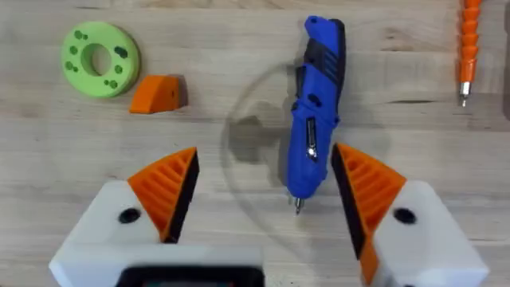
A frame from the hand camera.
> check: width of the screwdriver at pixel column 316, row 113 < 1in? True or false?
false
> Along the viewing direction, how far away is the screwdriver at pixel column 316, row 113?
31.8cm
